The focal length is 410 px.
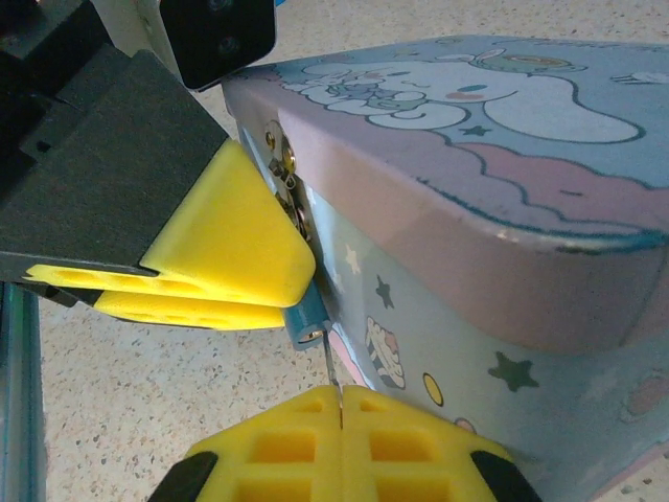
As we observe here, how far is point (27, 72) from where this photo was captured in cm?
9.1

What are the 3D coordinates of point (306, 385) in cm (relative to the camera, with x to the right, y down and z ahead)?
(-1.4, 6.3, 19.9)

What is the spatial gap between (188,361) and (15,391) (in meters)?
0.145

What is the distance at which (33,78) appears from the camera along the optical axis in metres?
0.093

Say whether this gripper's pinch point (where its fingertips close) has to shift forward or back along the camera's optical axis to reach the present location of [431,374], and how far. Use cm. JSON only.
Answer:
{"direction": "back", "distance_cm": 1.9}

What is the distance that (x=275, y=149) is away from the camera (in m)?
0.115

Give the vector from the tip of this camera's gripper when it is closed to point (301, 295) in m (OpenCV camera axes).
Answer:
(-0.010, -0.024, 0.012)

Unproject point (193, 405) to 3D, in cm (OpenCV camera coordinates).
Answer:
(-7.5, 7.9, 21.4)

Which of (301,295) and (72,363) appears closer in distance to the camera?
(301,295)

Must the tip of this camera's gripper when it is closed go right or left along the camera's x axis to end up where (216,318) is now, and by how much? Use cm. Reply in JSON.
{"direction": "left", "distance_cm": 3.8}

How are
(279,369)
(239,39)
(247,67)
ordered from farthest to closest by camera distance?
(279,369) → (247,67) → (239,39)

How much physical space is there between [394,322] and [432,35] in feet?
1.177

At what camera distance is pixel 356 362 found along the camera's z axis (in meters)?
0.112

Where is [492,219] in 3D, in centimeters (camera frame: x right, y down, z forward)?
(1.9, -0.4, 4.8)

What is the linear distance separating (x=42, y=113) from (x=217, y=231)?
0.171 feet

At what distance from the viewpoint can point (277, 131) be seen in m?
0.109

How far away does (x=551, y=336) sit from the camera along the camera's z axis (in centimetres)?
5.0

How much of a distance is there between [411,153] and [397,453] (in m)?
0.053

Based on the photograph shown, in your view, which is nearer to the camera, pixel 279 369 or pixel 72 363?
pixel 279 369

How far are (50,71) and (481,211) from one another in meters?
0.104

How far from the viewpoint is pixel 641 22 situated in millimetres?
265

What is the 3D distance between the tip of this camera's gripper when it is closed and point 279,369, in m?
0.120

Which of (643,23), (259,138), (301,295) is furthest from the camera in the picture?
(643,23)

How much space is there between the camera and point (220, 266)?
9.0 centimetres

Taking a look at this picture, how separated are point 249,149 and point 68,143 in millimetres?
72

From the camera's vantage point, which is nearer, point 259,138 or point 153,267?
point 153,267

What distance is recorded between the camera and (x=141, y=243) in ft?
0.272
